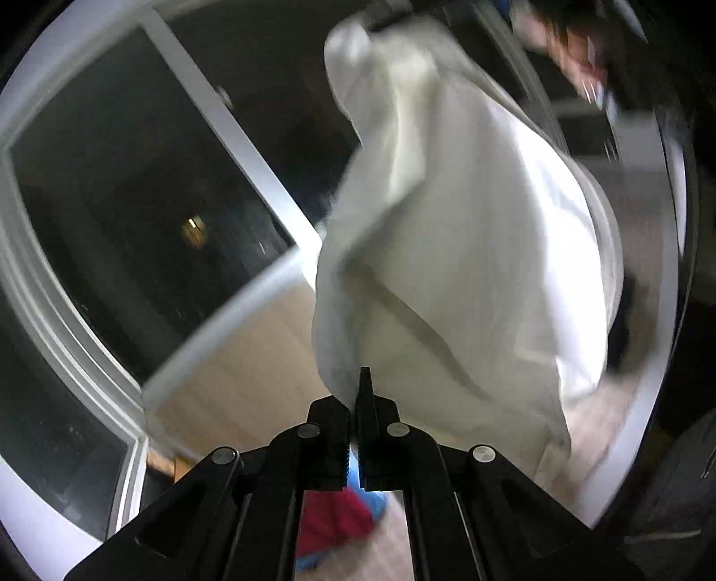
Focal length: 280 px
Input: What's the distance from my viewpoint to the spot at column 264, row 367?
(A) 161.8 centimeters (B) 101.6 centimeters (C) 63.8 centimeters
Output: C
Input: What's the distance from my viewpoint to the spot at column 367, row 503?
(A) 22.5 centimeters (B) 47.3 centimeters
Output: B
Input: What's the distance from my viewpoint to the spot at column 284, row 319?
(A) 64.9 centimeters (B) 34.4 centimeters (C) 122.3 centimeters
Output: A
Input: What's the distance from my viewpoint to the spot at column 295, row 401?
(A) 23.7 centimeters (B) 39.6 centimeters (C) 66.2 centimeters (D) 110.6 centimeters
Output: C
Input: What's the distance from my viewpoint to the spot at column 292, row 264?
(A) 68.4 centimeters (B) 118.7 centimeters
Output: A
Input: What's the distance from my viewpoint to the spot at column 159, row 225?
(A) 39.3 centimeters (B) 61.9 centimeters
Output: B
